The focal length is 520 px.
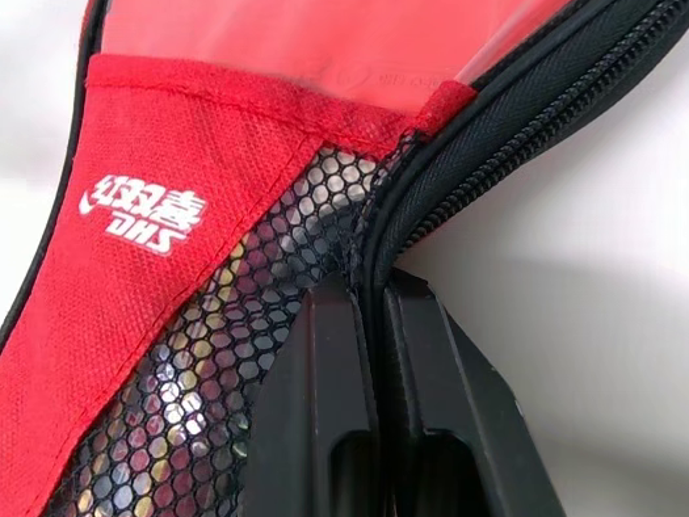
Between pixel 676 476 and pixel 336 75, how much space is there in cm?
10.0

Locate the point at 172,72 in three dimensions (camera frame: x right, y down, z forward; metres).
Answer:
(-0.043, -0.046, 0.126)

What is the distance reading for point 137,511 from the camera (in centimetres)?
9.4

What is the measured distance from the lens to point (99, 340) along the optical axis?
108 mm

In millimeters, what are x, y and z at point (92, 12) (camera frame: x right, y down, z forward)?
(-81, -80, 161)

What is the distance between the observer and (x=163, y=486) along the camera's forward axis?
0.306 ft

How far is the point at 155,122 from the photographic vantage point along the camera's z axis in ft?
0.400

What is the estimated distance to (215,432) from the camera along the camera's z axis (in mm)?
93

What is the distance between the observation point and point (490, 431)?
0.062 meters

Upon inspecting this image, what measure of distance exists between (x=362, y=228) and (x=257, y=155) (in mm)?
35

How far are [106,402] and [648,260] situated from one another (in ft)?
0.357

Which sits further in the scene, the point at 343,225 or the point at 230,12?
the point at 230,12

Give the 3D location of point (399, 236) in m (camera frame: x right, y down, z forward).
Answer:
(0.009, -0.004, 0.087)

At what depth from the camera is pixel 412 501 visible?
0.215ft

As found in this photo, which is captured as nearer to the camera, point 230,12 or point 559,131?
point 559,131

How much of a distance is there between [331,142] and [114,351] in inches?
2.43

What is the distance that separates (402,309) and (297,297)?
2.8 centimetres

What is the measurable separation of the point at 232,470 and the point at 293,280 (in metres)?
0.035

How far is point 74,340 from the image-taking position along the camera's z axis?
0.368 feet

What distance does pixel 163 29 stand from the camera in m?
0.142
